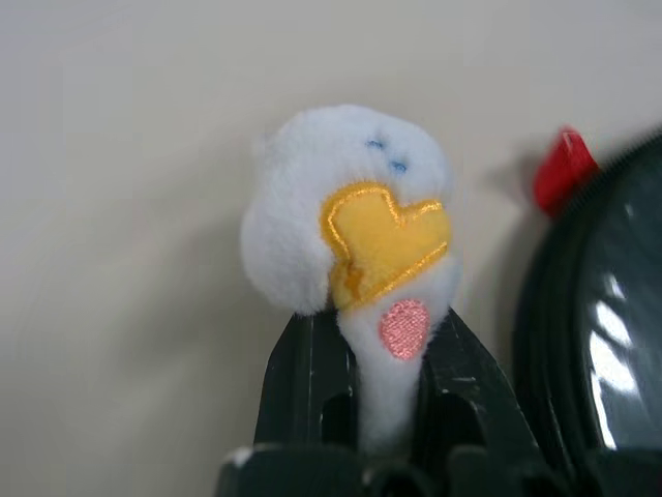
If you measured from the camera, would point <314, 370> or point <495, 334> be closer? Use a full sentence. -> From the camera's viewpoint, the closer of point <314, 370> and point <495, 334> is point <314, 370>.
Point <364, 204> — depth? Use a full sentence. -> The camera sees point <364, 204> at a depth of 7.1 cm.
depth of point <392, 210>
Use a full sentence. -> The image puts point <392, 210> at a depth of 7.1 cm.
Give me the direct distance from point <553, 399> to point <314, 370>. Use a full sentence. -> In the real scene, point <553, 399> and point <314, 370> are separated by 6.1 cm, point to point.
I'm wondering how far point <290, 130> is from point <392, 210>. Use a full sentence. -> The segment joining point <392, 210> and point <290, 130> has a length of 2.5 cm.
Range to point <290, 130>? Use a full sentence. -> Relative to the camera, point <290, 130> sits at a depth of 7.7 cm.
